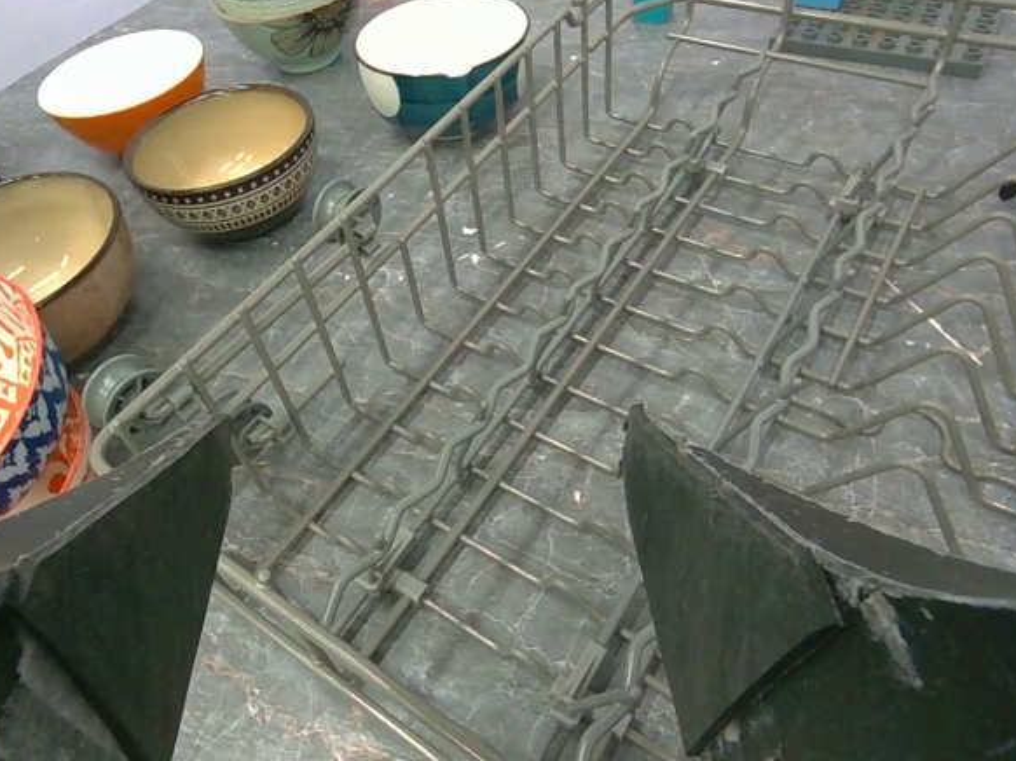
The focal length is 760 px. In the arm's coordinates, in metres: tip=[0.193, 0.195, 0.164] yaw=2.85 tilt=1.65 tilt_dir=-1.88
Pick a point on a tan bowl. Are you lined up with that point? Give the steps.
Tan bowl: pixel (34, 229)
Where the gripper would land if lowered straight down: (498, 700)
Offset right in the image: about -0.247 m
Offset up in the image: about 0.257 m
Image right, in the arm's axes = (cos(yaw), sin(yaw)) = (cos(2.85), sin(2.85)) = (-0.958, 0.287)
Image up, in the arm's axes = (-sin(yaw), cos(yaw)) = (-0.287, -0.958)
Move = offset right * image right + offset up * image up = -0.247 * (-0.958, 0.287) + 0.257 * (-0.287, -0.958) = (0.163, -0.317) m
Goal = tip + move = (0.193, 0.195) + (0.163, -0.317) = (0.356, -0.122) m
Distance to move = sqrt(0.163^2 + (-0.317)^2) = 0.356 m
Lined up (within 0.02 m)? 0.356 >= 0.02, so no
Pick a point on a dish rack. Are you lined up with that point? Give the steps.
Dish rack: pixel (723, 246)
Where the gripper would land if lowered straight down: (498, 700)
Offset right in the image: about 0.133 m
Offset up in the image: about 0.219 m
Image right, in the arm's axes = (cos(yaw), sin(yaw)) = (cos(2.85), sin(2.85)) = (-0.958, 0.287)
Image up, in the arm's axes = (-sin(yaw), cos(yaw)) = (-0.287, -0.958)
Move = offset right * image right + offset up * image up = 0.133 * (-0.958, 0.287) + 0.219 * (-0.287, -0.958) = (-0.190, -0.172) m
Goal = tip + move = (0.193, 0.195) + (-0.190, -0.172) = (0.003, 0.023) m
Distance to move = sqrt((-0.190)^2 + (-0.172)^2) = 0.256 m
Lined up (within 0.02 m)? 0.256 >= 0.02, so no
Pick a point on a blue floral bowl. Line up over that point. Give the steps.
Blue floral bowl: pixel (440, 41)
Where the gripper would land if lowered straight down: (498, 700)
Offset right in the image: about -0.007 m
Offset up in the image: about 0.383 m
Image right, in the arm's axes = (cos(yaw), sin(yaw)) = (cos(2.85), sin(2.85)) = (-0.958, 0.287)
Image up, in the arm's axes = (-sin(yaw), cos(yaw)) = (-0.287, -0.958)
Move = offset right * image right + offset up * image up = -0.007 * (-0.958, 0.287) + 0.383 * (-0.287, -0.958) = (-0.103, -0.369) m
Goal = tip + move = (0.193, 0.195) + (-0.103, -0.369) = (0.090, -0.174) m
Distance to move = sqrt((-0.103)^2 + (-0.369)^2) = 0.383 m
Lined up before moving (within 0.02 m)? 0.383 >= 0.02, so no
